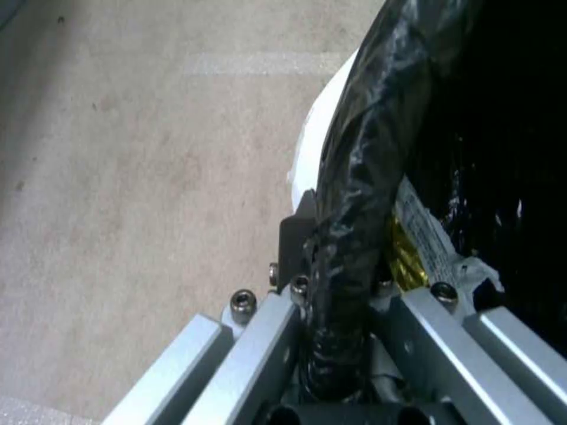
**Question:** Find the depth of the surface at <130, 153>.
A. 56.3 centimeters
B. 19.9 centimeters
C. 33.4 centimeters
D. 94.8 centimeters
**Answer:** A. 56.3 centimeters

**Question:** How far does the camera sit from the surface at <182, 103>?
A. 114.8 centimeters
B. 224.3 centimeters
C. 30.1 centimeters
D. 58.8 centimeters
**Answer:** D. 58.8 centimeters

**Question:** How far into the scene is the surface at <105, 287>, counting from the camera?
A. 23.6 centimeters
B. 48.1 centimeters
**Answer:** B. 48.1 centimeters

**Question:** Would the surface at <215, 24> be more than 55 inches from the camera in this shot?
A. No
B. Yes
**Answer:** A. No

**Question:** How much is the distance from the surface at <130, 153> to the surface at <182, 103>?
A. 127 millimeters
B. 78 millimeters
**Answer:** A. 127 millimeters

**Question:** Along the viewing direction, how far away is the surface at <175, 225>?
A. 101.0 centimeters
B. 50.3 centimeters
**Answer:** B. 50.3 centimeters

